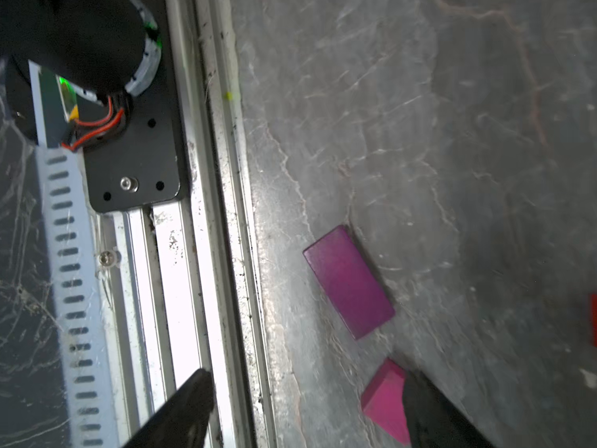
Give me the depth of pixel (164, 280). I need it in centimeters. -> approx. 19.4 cm
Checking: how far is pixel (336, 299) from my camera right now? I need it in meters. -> approx. 0.159 m
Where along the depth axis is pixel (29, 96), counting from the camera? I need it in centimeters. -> approx. 17.6 cm
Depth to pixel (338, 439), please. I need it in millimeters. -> approx. 170 mm
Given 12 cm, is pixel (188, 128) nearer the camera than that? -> no
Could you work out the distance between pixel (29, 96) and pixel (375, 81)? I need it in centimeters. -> approx. 21.5 cm
